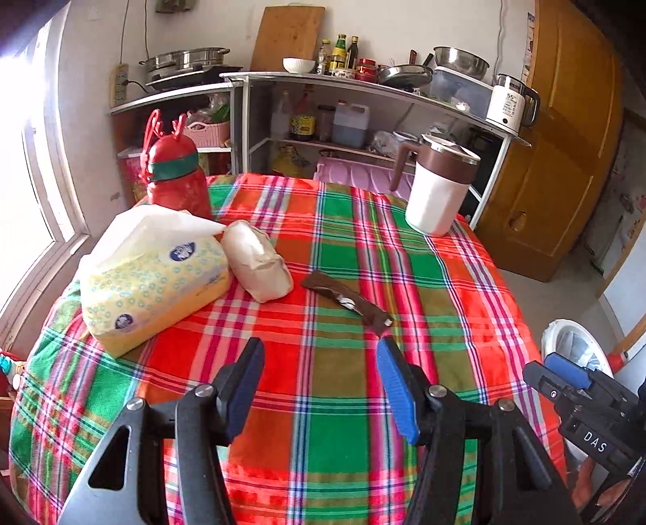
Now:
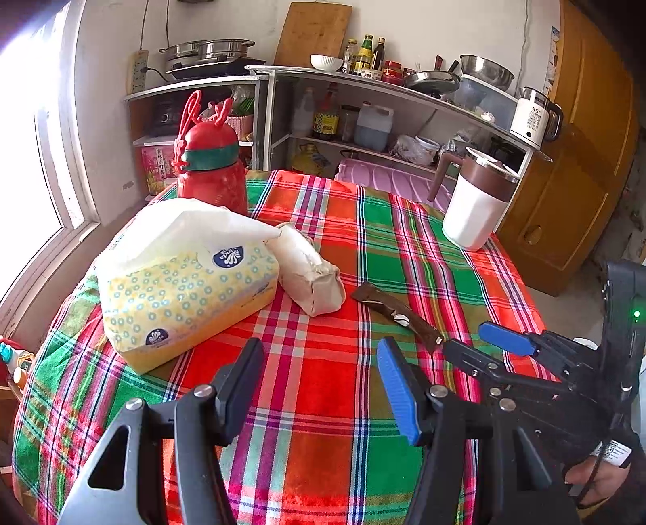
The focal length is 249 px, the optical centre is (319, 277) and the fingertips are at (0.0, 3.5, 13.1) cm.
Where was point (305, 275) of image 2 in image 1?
[249, 264]
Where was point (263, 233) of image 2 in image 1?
[210, 230]
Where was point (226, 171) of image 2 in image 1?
[188, 179]
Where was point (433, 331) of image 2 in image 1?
[381, 313]
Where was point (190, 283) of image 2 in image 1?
[149, 275]
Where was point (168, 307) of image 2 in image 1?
[132, 295]
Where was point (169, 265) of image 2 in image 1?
[135, 262]
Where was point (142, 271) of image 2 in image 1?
[114, 269]
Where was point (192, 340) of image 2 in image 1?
[156, 325]
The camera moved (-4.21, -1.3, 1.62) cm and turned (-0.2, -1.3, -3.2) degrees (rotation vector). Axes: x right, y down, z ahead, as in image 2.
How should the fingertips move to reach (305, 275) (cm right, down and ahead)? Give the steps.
In image 1: (249, 264)
Lens distortion: small
Corrected for the turn = (249, 264) rotated by (0.2, 1.3, 3.2) degrees = (256, 260)
Disparity in x = 256 − 305 = -49 px
Pixels from centre = 256 − 319 = -63 px
Depth = (focal length × move right − pixels from centre × move ahead) / disparity = (249 × (-4.21) − (-63) × 1.62) / (-49) = (-1048.29 − (-102.06)) / (-49) = -946.23 / (-49) = 19.3 cm
Right of the camera = (x − centre x) × depth / focal length = (305 − 319) × 19.3 / 249 = -1.1 cm
Down from the camera = (y − centre y) × depth / focal length = (275 − 277) × 19.3 / 249 = -0.2 cm
From the fingertips = (right, down, depth) − fingertips = (-1.1, -0.2, 19.3) − (0.0, 3.5, 13.1) = (-1.1, -3.7, 6.2) cm
Between the fingers? no
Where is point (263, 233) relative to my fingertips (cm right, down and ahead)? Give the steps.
In image 1: (210, 230)
Lens distortion: too large to triangulate
Estimated depth ≈ 17.0 cm
Right of the camera ≈ -4.0 cm
Down from the camera ≈ -3.1 cm
From the fingertips = (right, down, depth) − fingertips = (-4.0, -3.1, 17.0) − (0.0, 3.5, 13.1) = (-4.0, -6.6, 3.9) cm
Between the fingers? no
